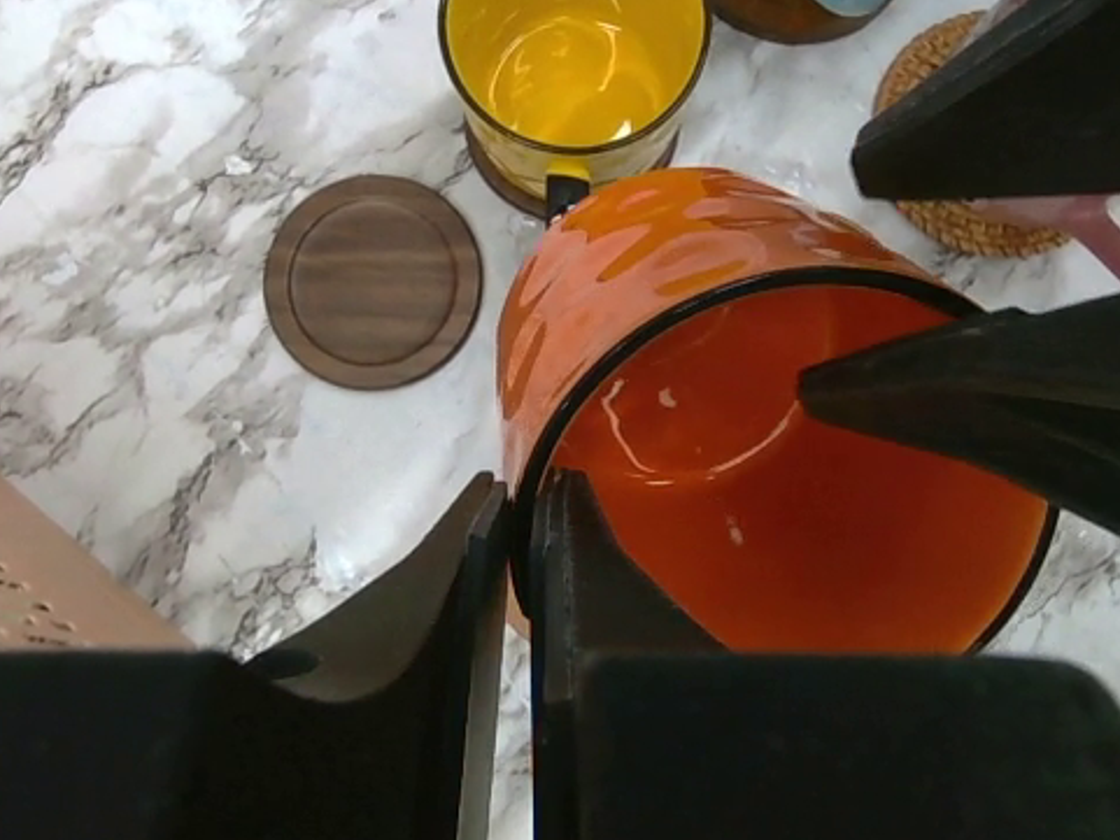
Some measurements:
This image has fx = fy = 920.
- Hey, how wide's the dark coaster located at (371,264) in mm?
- 89mm
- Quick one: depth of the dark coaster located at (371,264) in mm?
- 375mm
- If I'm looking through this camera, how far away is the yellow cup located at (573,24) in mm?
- 369mm
